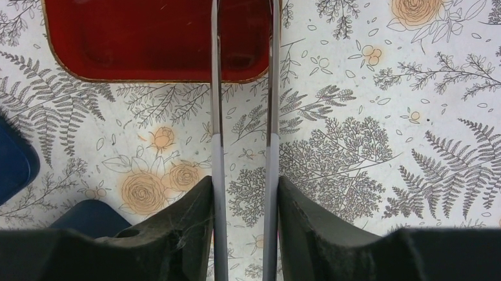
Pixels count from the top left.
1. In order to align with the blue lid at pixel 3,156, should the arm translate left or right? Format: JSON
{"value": "left"}
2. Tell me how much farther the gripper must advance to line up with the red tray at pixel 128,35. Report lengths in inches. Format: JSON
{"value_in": 4.9}
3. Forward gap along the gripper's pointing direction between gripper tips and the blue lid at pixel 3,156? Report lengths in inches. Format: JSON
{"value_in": 2.6}
